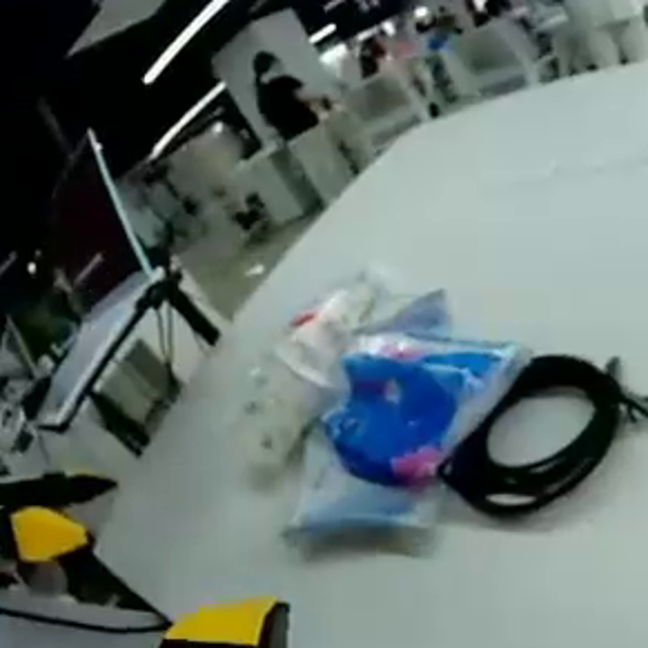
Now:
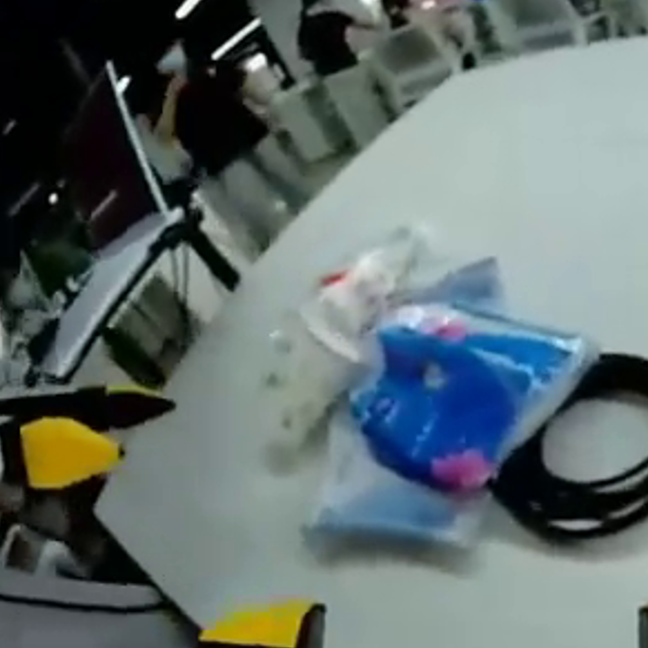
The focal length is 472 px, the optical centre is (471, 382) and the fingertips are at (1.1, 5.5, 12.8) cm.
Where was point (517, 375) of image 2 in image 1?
[454, 376]
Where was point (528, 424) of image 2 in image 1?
[470, 420]
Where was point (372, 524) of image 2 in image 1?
[346, 519]
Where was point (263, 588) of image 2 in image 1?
[251, 591]
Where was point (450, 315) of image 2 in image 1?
[405, 341]
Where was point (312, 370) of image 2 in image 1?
[287, 397]
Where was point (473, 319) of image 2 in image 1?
[424, 343]
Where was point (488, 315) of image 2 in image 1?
[437, 338]
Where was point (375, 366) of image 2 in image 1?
[342, 389]
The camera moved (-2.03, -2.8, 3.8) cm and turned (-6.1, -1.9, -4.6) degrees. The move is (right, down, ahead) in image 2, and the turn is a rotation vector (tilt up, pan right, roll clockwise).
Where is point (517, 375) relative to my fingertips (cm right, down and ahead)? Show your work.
Match in image 1: (454, 376)
Lens distortion: small
Without the rotation = (454, 376) rotated by (6.1, 1.9, 4.6) degrees = (472, 325)
Parallax in y = 325 - 375 = -50 px
Pixels from centre = 325 - 382 = -57 px
Depth = (focal length * move down - pixels from centre * move ahead) / parallax = (472 * (-2.8) - (-57) * 3.8) / (-50) = (-1321.6 - (-216.6)) / (-50) = -1105 / (-50) = 22.1 cm
Right of the camera = (x - centre x) * depth / focal length = (517 - 471) * 22.1 / 472 = 2.2 cm
Down from the camera = (y - centre y) * depth / focal length = (375 - 382) * 22.1 / 472 = -0.3 cm
Offset = (right, down, depth) - fingertips = (2.2, -0.3, 22.1) - (1.1, 5.5, 12.8) = (1.1, -5.8, 9.3) cm
Between the fingers? no
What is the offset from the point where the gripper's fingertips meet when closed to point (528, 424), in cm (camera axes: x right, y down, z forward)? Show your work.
Match in image 1: (470, 420)
Lens distortion: small
Without the rotation = (470, 420) rotated by (6.1, 1.9, 4.6) degrees = (485, 370)
Parallax in y = 370 - 424 = -54 px
Pixels from centre = 370 - 382 = -12 px
Depth = (focal length * move down - pixels from centre * move ahead) / parallax = (472 * (-2.8) - (-12) * 3.8) / (-54) = (-1321.6 - (-45.6)) / (-54) = -1276 / (-54) = 23.6 cm
Right of the camera = (x - centre x) * depth / focal length = (528 - 471) * 23.6 / 472 = 2.9 cm
Down from the camera = (y - centre y) * depth / focal length = (424 - 382) * 23.6 / 472 = 2.1 cm
Offset = (right, down, depth) - fingertips = (2.9, 2.1, 23.6) - (1.1, 5.5, 12.8) = (1.8, -3.4, 10.8) cm
Between the fingers? no
